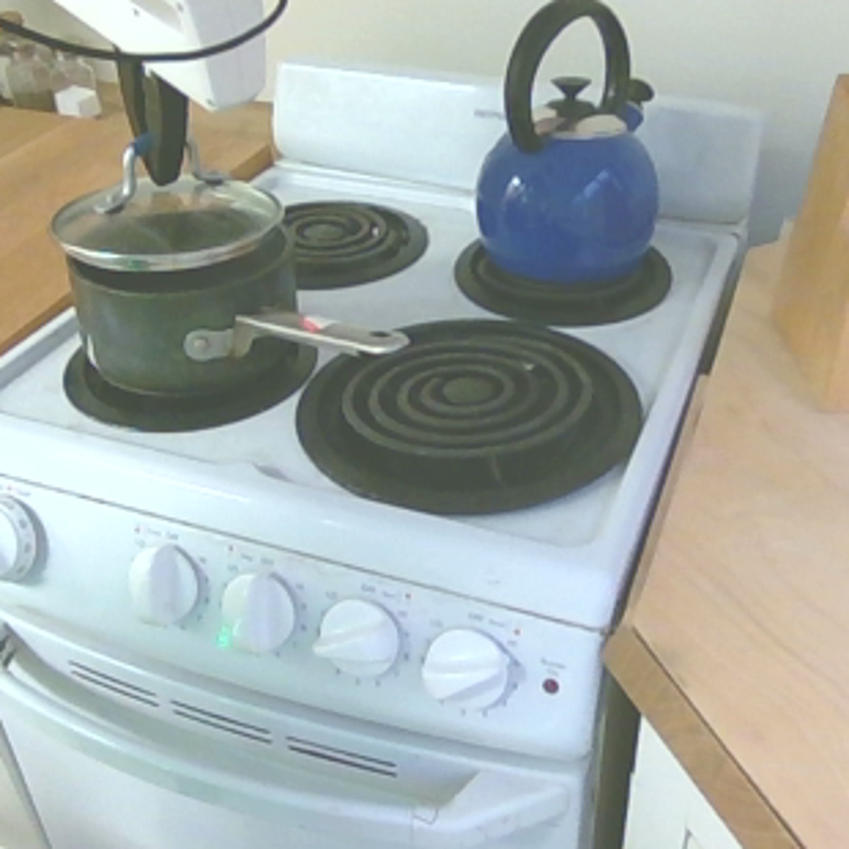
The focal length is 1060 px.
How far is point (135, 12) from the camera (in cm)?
61.1
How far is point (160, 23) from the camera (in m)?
0.60
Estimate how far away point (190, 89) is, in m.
0.60
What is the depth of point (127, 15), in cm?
62.0
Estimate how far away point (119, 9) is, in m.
0.62
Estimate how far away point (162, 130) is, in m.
0.68
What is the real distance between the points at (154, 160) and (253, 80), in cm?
12.9
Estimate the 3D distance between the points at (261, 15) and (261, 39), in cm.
1.3
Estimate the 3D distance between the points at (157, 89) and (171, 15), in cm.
7.0
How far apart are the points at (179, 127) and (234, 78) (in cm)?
11.3
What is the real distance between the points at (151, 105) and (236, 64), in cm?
10.4
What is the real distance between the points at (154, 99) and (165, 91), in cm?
0.8
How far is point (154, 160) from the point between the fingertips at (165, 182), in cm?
2.9
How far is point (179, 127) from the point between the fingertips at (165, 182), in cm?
4.9
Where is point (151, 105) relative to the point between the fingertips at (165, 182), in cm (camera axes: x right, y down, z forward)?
0.8, -3.6, -5.8
